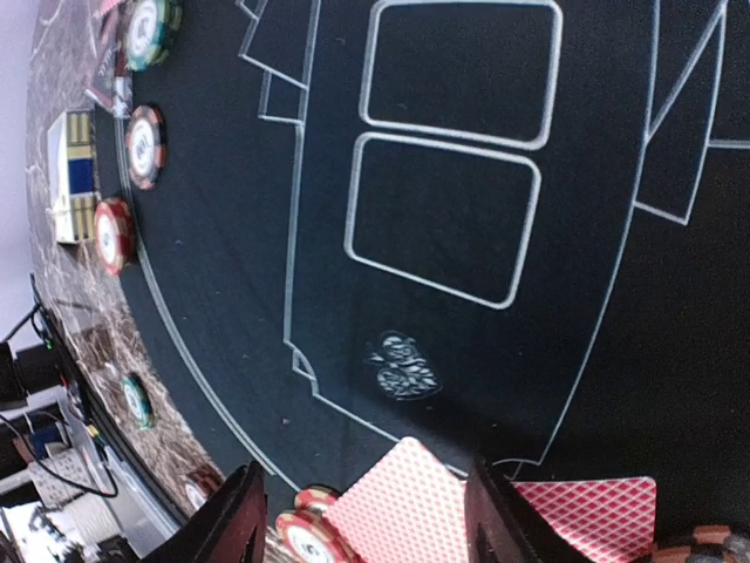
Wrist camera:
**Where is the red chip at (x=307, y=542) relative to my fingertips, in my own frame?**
2.4 centimeters to the left, then 7.0 centimeters down, then 1.9 centimeters forward

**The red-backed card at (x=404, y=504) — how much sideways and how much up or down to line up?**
1.3 centimeters to the right, then 2.6 centimeters down

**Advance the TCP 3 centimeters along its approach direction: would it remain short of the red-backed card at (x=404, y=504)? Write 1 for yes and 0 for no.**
0

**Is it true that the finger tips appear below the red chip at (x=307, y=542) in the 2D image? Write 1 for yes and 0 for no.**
0

